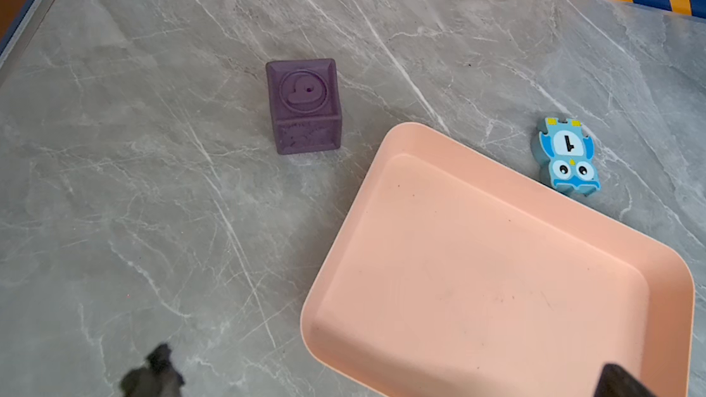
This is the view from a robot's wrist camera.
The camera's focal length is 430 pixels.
[INFO] the dark purple cube or the small blue cartoon toy nearer camera: the dark purple cube
[INFO] the dark purple cube grasp width: 2.1 inches
[INFO] camera range to the pink tray: 13.6 inches
[INFO] distance between the dark purple cube @ (305, 107) and the pink tray @ (482, 289): 7.8 inches
